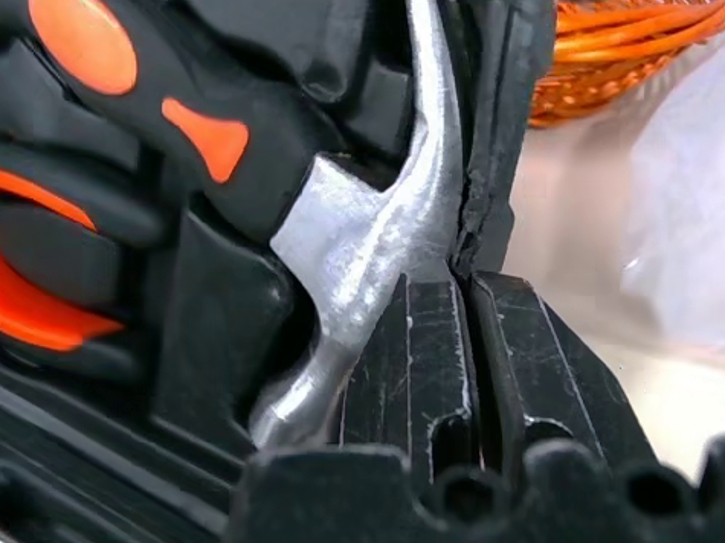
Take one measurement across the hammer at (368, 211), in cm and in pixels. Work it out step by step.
Physical size ≈ 3.2 cm
Edge pixels: (305, 183), (448, 248)
Size in pixels = sqrt((448 - 305)^2 + (248 - 183)^2) = 157 px
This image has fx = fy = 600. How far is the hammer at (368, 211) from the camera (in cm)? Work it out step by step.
Depth = focal length * physical size / size in pixels = 600 * 3.2 / 157 = 12.2 cm
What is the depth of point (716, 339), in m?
0.211
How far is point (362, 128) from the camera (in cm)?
12.2
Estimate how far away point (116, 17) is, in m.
0.124
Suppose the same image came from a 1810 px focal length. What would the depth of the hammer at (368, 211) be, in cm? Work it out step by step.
Depth = focal length * physical size / size in pixels = 1810 * 3.2 / 157 = 36.9 cm
